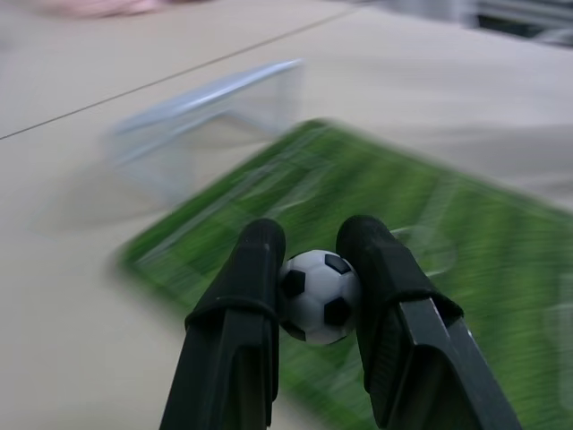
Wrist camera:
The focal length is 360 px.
**I need to know which of the soccer ball @ (320,296) and the spot at (407,169) is farther from the camera.**
The spot at (407,169).

**What's the distance to the spot at (253,128) from the camera position?**
0.269 metres.

**How big is the depth gap between the spot at (476,172) and the spot at (303,302)?**
0.167 metres.

**distance camera the spot at (317,198)**
0.211 metres.

**Which is further into the scene, the spot at (348,245) or the spot at (479,249)?**
The spot at (479,249).

